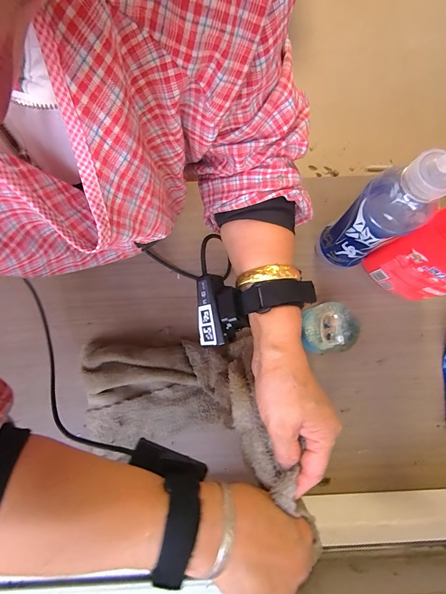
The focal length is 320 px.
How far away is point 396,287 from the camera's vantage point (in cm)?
43.6

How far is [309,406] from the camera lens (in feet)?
0.848

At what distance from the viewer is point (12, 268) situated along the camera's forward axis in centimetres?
23.9

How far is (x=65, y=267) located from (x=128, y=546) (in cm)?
22.5

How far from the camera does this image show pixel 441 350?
1.515 ft

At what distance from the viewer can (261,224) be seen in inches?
11.31

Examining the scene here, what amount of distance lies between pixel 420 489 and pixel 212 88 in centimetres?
51.1

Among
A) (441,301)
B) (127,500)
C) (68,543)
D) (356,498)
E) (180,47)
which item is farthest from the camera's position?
(441,301)

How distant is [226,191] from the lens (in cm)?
29.7

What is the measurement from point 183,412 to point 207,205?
0.266 m

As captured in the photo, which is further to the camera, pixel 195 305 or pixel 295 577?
pixel 195 305

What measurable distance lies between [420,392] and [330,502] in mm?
192

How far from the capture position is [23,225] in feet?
0.771

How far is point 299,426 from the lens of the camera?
26.3cm

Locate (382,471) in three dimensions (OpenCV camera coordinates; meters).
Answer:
(0.207, 0.227, 0.429)

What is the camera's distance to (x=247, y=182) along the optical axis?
286 millimetres

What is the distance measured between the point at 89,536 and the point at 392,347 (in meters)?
0.416

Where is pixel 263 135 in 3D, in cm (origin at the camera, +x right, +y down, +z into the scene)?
(3.4, -13.6, 26.3)

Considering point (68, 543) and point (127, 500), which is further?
point (127, 500)

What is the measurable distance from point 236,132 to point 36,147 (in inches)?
5.74

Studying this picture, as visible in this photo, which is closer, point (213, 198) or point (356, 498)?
point (213, 198)

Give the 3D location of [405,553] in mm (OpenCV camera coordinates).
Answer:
(186, 262, 340)

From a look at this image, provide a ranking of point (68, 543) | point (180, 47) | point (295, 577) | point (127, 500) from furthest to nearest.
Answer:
point (295, 577) > point (127, 500) > point (68, 543) > point (180, 47)
